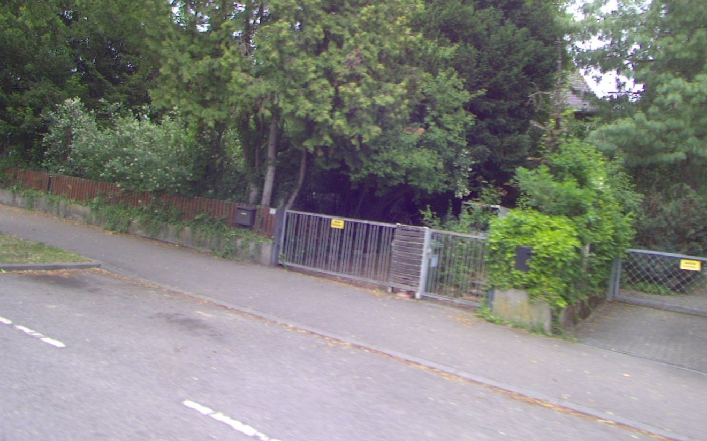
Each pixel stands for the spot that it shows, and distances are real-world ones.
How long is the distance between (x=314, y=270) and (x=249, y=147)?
2.79 metres

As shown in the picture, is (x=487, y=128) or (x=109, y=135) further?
(x=487, y=128)

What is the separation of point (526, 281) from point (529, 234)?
2.25 feet

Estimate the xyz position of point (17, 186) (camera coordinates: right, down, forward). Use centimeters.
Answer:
(-946, -91, 1488)

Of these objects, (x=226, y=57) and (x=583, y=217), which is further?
(x=583, y=217)

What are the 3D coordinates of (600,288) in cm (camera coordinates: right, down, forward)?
(518, 138, 1109)

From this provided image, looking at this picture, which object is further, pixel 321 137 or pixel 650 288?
pixel 650 288

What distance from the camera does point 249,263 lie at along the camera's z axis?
10.3m

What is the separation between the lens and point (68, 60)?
49.2 ft

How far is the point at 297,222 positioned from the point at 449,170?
3855mm

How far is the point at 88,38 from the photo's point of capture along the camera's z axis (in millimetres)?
16266

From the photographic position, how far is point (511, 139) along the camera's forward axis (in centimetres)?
1495

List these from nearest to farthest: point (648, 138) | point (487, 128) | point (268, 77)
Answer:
point (268, 77) → point (648, 138) → point (487, 128)

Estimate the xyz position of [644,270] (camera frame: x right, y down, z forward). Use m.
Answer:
(7.68, 1.26, 13.96)

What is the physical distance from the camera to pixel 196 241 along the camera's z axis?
36.9 ft

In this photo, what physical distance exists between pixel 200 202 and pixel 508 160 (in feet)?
29.8

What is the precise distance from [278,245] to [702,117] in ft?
37.6

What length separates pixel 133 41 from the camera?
9.79 meters

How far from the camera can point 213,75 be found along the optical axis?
9.42 meters

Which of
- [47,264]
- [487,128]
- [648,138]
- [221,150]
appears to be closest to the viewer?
[47,264]

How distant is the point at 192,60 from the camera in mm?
9258

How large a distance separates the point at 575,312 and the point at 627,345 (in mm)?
918

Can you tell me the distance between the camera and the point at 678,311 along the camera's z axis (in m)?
11.4
